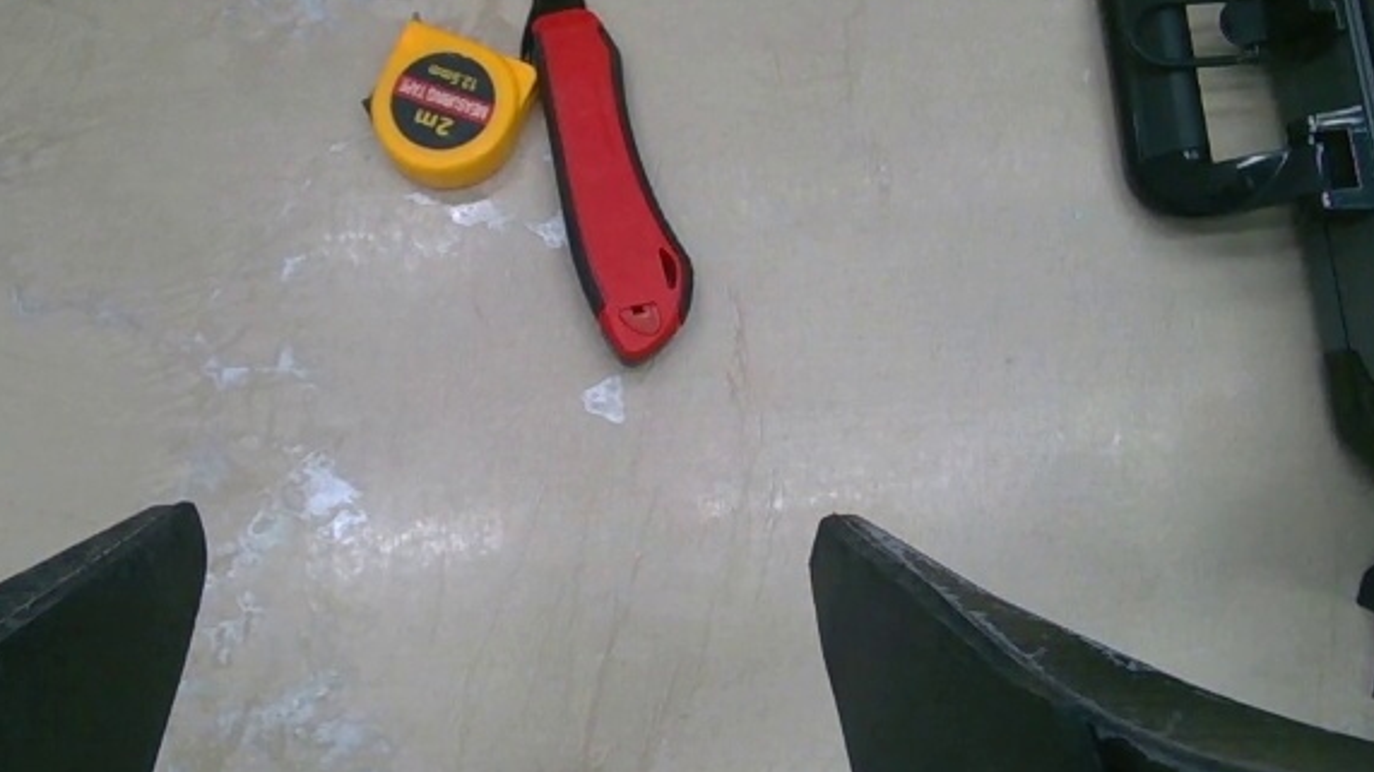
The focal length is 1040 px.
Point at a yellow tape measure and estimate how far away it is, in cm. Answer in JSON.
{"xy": [448, 102], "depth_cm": 39.5}
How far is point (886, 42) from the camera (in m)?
0.41
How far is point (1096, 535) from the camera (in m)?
0.37
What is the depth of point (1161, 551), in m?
0.36
